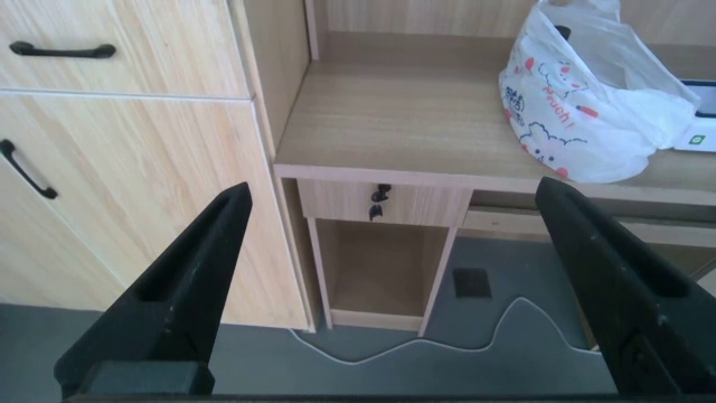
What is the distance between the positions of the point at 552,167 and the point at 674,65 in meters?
0.460

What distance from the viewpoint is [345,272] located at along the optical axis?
1042 millimetres

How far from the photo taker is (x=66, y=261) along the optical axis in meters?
0.809

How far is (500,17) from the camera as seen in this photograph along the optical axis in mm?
759

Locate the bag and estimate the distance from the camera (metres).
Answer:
(593, 101), 0.481 metres

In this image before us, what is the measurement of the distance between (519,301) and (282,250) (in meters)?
0.751

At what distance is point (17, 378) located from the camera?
999 mm

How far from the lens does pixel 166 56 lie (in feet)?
1.407

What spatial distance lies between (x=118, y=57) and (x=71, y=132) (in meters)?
0.170

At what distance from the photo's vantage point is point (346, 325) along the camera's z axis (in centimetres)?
105.6

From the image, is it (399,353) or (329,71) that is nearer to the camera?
(329,71)

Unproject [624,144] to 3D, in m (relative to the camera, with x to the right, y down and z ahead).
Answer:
(0.351, -0.085, 0.487)

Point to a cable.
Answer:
(470, 350)

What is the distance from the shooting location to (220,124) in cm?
49.6

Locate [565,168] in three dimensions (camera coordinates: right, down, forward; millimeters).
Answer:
(296, -59, 529)

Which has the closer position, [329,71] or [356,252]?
[329,71]

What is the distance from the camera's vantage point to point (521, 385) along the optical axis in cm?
95.9

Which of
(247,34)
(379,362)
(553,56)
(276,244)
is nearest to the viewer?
(247,34)

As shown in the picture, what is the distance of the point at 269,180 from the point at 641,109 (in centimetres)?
51.2
